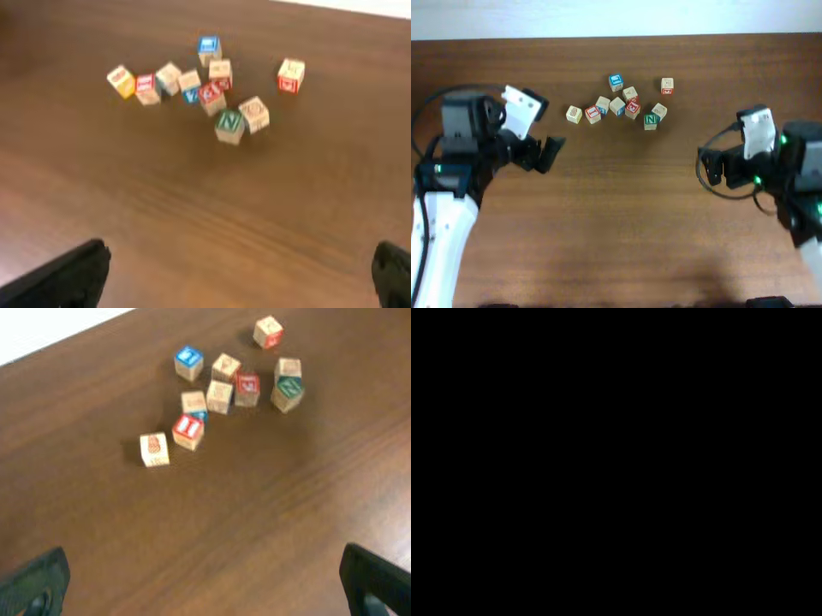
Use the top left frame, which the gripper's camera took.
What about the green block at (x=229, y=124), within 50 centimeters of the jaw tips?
yes
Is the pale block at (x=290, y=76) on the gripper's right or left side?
right
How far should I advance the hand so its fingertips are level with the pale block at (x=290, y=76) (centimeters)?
32.3
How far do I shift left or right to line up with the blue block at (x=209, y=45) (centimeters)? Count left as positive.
4.9
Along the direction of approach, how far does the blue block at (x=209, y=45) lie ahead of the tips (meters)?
0.390
